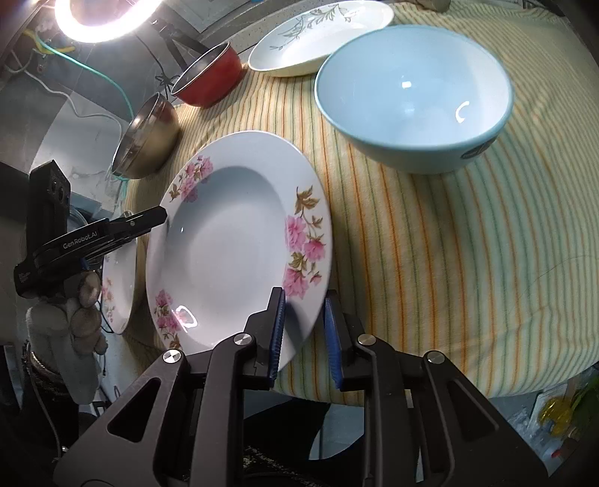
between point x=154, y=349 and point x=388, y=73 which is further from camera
point x=154, y=349
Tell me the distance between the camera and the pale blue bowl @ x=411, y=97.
10.9 cm
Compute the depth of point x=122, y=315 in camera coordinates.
24.8 cm
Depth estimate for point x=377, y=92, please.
11.0 cm
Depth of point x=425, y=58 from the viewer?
8.9 cm
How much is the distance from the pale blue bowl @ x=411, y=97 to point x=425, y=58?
2.9 cm
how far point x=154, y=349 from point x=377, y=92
33.1 cm
